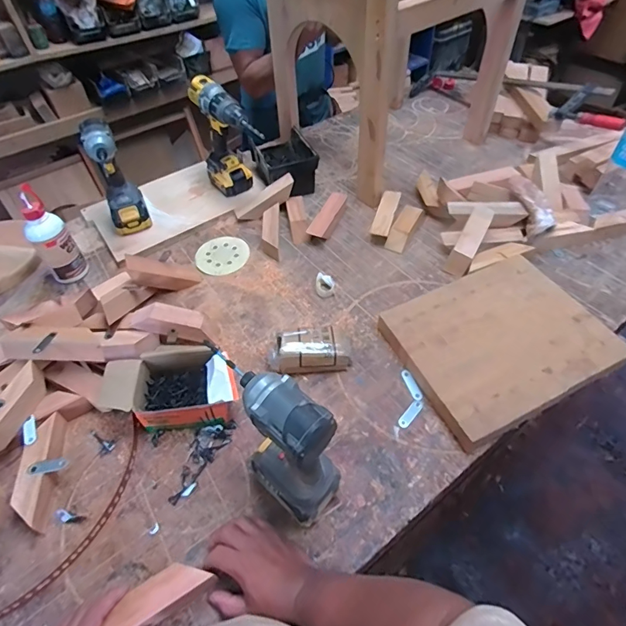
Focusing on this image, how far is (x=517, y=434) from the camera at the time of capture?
4.327 ft

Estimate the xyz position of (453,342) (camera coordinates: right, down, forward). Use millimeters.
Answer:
(239, 45, 733)

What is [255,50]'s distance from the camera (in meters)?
1.080

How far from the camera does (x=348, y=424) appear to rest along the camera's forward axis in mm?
696

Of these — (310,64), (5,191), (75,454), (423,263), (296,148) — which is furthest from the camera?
(5,191)

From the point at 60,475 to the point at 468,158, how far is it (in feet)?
3.889

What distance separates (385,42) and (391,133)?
1.708ft

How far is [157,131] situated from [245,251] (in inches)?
56.06

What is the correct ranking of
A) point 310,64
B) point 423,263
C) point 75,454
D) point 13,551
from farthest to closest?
point 310,64 → point 423,263 → point 75,454 → point 13,551

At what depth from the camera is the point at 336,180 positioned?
43.27 inches

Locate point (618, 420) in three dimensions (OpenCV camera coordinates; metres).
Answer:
(1.110, 0.377, 1.606)

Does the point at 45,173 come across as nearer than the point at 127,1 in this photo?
No

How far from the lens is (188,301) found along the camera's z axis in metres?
0.862

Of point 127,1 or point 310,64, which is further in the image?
point 127,1

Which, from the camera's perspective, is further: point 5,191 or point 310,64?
point 5,191

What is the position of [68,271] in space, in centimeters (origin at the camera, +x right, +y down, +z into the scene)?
(-52.4, -9.4, 87.7)

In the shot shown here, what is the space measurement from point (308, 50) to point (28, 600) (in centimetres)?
138.8

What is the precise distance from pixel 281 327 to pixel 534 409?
44.0cm

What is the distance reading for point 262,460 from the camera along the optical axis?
59.7 cm

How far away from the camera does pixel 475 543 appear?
136.4 cm

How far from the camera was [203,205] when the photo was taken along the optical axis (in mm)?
1047

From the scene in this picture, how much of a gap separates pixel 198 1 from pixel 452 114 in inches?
45.63

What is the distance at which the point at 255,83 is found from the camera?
44.71 inches
